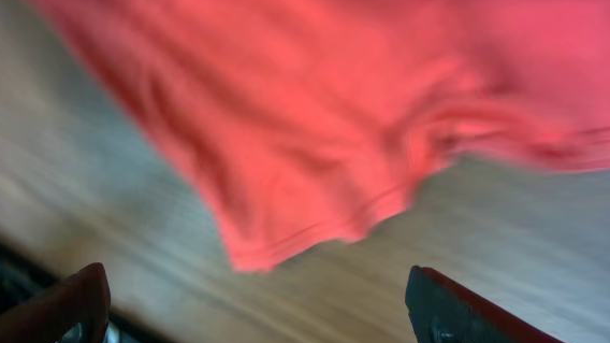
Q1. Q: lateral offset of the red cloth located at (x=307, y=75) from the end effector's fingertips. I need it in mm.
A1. 26 mm right.

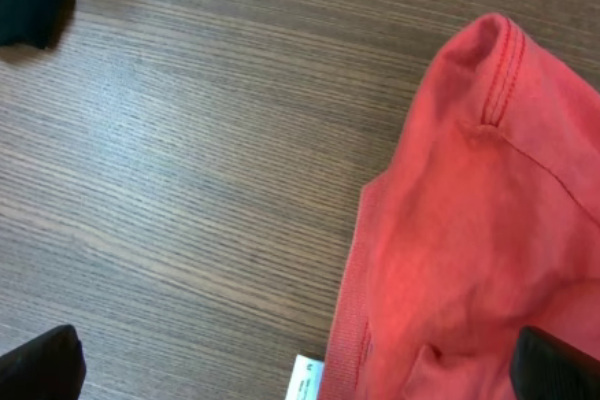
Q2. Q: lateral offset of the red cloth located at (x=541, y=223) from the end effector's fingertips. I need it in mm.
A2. 106 mm right.

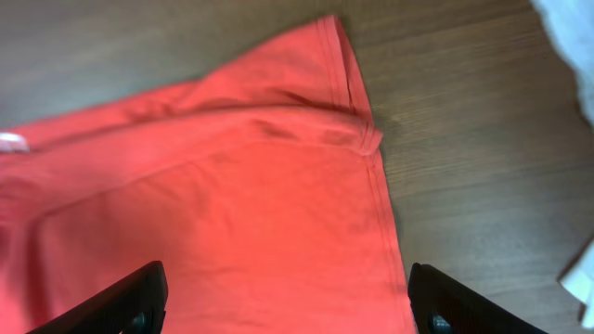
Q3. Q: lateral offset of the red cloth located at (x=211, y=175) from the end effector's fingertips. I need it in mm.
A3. 87 mm left.

